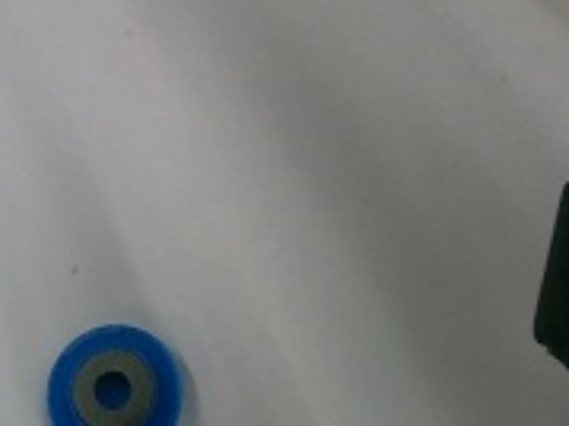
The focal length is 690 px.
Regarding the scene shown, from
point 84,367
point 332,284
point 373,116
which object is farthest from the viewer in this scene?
point 373,116

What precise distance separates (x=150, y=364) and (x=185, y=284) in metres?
0.021

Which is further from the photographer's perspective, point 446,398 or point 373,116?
point 373,116

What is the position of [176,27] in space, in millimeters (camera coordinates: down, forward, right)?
(-54, 196, -31)

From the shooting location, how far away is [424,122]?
19.3 centimetres

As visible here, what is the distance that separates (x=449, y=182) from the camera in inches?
7.34

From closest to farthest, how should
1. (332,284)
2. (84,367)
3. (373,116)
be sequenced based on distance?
(84,367)
(332,284)
(373,116)

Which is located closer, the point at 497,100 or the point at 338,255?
the point at 338,255

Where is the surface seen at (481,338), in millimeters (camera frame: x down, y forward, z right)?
(27, 171, 42)

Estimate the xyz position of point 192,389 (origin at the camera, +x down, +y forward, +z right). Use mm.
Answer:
(39, 158, -21)

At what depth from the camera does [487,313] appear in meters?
0.174

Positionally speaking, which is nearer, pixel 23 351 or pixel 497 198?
pixel 23 351

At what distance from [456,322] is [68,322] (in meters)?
0.089

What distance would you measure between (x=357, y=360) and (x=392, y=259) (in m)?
0.026

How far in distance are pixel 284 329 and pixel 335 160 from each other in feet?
0.152

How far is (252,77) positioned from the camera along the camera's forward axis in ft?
0.631

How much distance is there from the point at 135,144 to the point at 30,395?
0.068m

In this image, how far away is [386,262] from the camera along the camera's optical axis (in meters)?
0.175

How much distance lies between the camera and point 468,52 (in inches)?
8.03

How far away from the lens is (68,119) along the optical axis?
0.180 metres

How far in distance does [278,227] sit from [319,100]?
39 millimetres

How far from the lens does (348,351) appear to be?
166mm

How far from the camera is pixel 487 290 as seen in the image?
0.176 m
